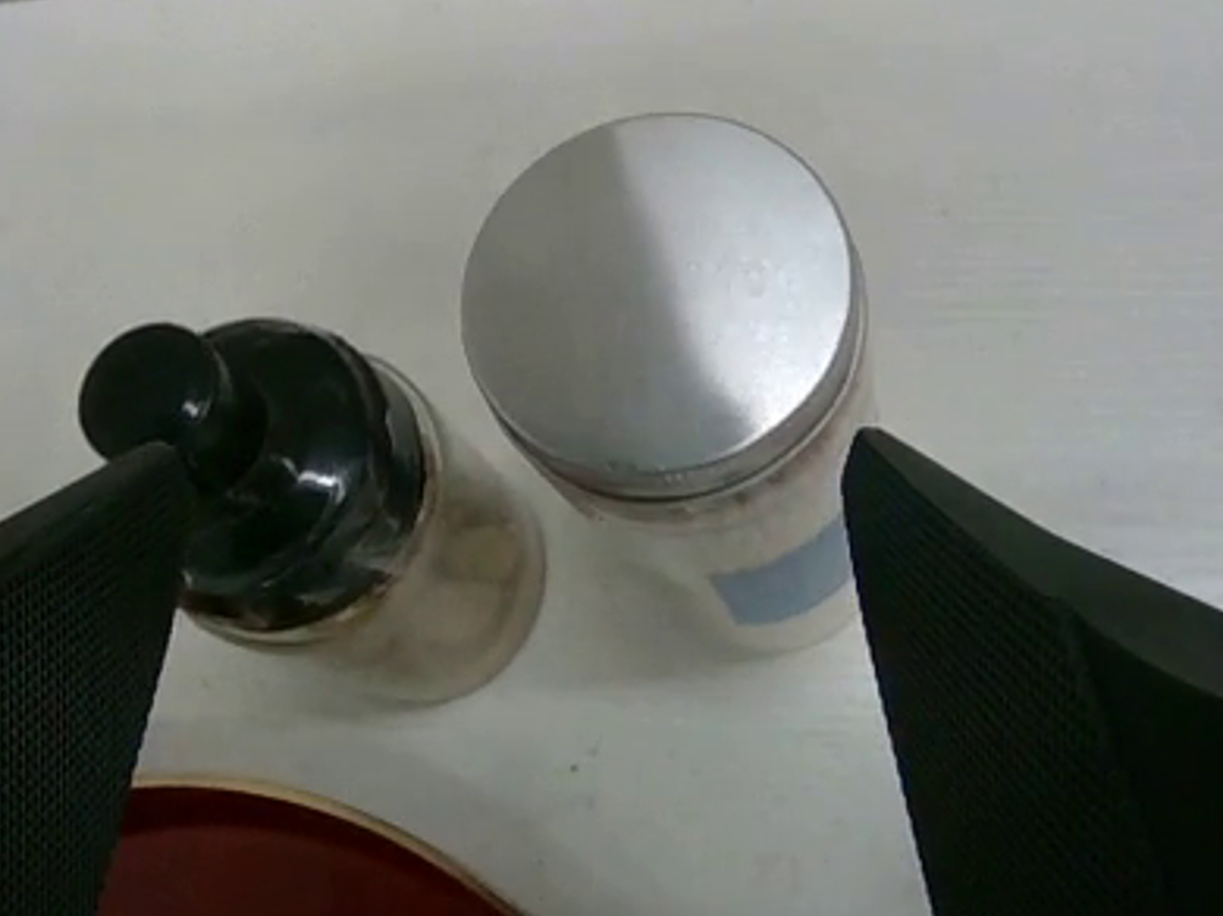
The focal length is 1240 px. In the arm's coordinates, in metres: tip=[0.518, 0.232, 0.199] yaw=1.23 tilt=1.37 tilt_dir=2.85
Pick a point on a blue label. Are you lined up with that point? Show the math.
Blue label: pixel (760, 594)
Going straight down, the gripper lands at: (726, 707)
Offset right in the picture ≈ 0.019 m
Offset up in the picture ≈ 0.008 m
Picture right, in the arm's axes = (cos(yaw), sin(yaw)) = (cos(1.23), sin(1.23)) = (0.334, 0.942)
Picture up, in the arm's axes = (-sin(yaw), cos(yaw)) = (-0.942, 0.334)
Move = offset right × picture right + offset up × picture up = 0.019 × (0.334, 0.942) + 0.008 × (-0.942, 0.334) = (-0.001, 0.021) m
Target = tip + move = (0.518, 0.232) + (-0.001, 0.021) = (0.517, 0.253) m
Distance to move = √((-0.001)² + 0.021²) = 0.021 m
Lined up (within 0.02 m)? 0.021 ≥ 0.02, so no
